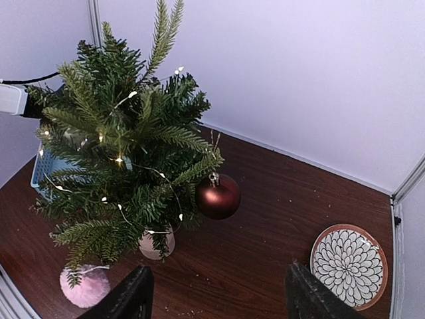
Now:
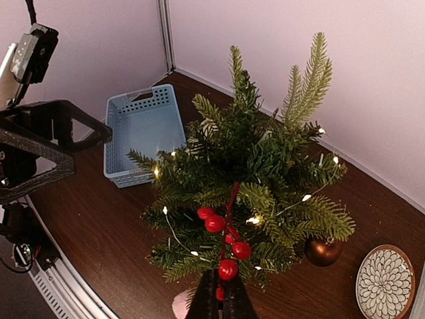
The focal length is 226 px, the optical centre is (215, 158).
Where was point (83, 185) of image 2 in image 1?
[23, 203]
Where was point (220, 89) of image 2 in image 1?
hidden
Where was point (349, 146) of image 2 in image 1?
[282, 139]
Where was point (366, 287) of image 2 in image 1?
[327, 273]
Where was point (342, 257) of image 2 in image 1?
[291, 246]
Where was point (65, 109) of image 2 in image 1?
moved
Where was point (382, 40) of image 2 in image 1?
[286, 23]
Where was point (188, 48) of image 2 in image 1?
hidden
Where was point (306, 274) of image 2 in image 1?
[249, 268]
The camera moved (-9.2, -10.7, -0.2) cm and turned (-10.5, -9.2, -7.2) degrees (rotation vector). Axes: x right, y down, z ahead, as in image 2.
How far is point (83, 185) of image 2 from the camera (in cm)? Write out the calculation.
In image 1: (23, 203)
Lens distortion: too large to triangulate
Estimated depth: about 55.5 cm
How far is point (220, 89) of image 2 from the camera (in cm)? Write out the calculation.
In image 1: hidden, so can't triangulate
Estimated depth: about 78.3 cm
